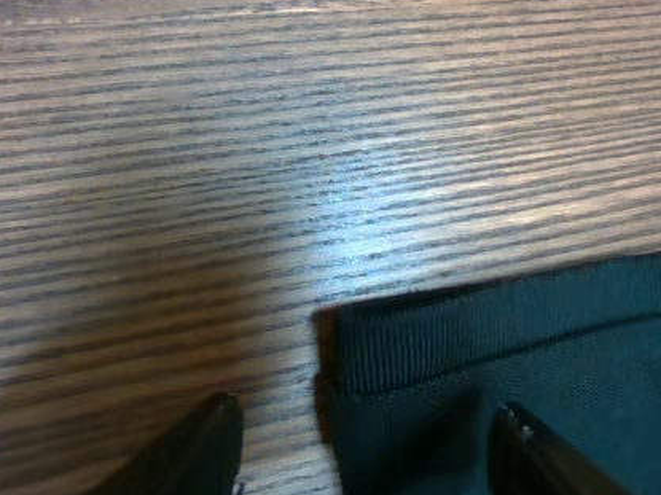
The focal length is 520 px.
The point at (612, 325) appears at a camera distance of twelve centimetres.
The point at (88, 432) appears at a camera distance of eleven centimetres.
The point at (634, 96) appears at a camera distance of thirteen centimetres.
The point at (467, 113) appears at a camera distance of twelve centimetres.
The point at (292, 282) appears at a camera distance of twelve centimetres.
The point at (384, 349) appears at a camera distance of eleven centimetres.
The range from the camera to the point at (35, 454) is eleven centimetres.
